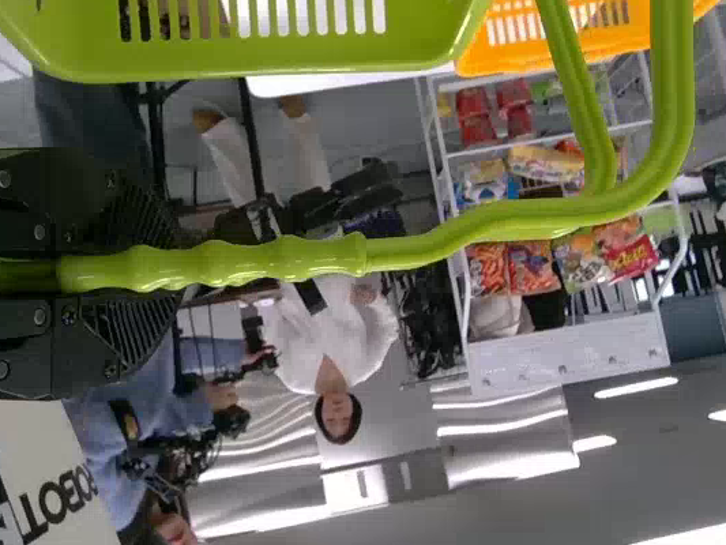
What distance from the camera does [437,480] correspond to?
12.988 feet

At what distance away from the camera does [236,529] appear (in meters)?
3.83

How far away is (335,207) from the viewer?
0.79 meters

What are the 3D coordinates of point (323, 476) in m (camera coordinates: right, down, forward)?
(-0.288, 1.476, 3.855)

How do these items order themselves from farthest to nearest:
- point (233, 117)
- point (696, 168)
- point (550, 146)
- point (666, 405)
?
point (666, 405)
point (233, 117)
point (696, 168)
point (550, 146)

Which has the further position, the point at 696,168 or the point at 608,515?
the point at 608,515

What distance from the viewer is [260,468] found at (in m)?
3.86

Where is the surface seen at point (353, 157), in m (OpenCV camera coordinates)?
(-0.065, -0.755, 3.513)

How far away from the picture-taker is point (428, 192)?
165.61 inches

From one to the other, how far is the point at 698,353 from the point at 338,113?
8.90 meters

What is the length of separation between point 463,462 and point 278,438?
137.3cm

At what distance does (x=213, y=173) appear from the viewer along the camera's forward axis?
326.3cm

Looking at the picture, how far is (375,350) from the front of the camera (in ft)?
7.90

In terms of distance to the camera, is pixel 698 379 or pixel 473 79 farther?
pixel 698 379

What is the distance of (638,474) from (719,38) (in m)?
3.59

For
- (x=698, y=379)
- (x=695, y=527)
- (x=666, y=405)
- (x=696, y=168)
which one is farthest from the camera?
(x=698, y=379)

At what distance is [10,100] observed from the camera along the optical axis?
2070mm

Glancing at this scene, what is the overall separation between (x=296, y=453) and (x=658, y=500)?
8.673ft

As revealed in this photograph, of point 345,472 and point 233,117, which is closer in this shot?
point 233,117

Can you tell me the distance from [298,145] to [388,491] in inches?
103.94

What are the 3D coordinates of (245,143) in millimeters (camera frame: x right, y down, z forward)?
(-560, -615, 2534)

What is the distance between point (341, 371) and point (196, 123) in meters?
1.36

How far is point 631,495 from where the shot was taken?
4094 mm
